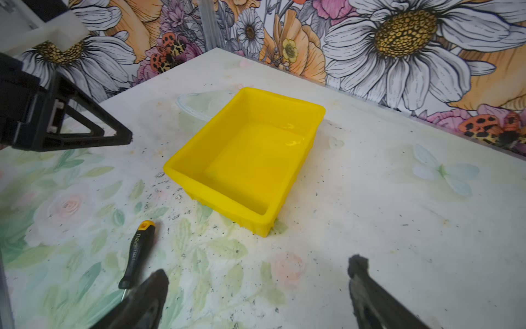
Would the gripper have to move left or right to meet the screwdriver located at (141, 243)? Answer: left
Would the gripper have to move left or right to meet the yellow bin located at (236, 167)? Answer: left
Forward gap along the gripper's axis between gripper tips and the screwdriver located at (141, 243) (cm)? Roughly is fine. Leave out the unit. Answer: 13
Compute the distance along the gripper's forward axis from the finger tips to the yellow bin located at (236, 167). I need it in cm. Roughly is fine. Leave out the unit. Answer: 26
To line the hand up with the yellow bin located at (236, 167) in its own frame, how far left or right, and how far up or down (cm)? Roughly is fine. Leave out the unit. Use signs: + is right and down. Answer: [-4, 6]
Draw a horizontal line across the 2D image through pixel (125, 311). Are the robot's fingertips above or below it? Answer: above
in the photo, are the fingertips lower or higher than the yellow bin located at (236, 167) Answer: lower
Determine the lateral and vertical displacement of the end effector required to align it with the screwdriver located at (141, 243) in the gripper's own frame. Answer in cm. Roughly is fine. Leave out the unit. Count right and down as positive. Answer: [-16, 11]
